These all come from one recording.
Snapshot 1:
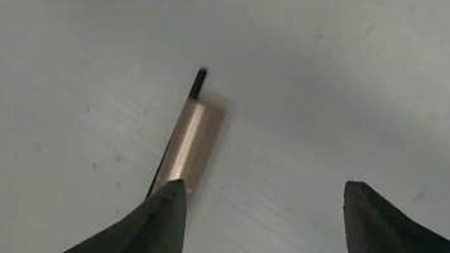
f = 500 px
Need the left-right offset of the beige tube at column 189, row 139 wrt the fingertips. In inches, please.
left by 1.5
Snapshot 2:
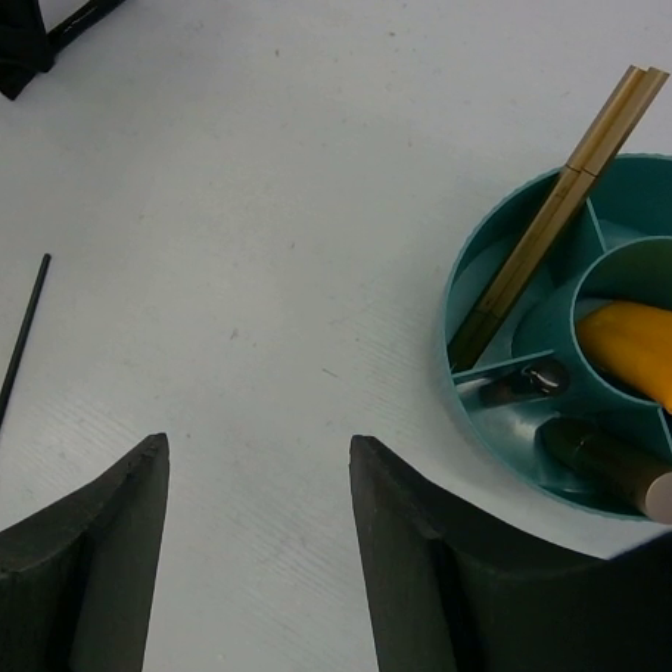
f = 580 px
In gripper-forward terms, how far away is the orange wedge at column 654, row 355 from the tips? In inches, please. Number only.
2.3
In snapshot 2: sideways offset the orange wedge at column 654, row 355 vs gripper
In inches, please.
right by 5.8
